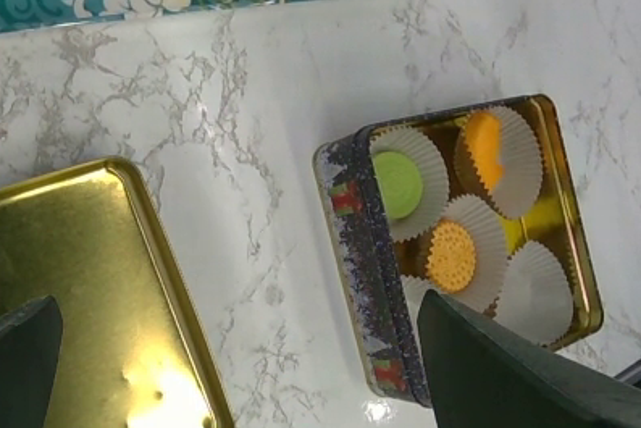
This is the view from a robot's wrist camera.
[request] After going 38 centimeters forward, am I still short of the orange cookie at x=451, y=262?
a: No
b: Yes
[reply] a
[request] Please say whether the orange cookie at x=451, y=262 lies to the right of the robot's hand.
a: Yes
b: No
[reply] a
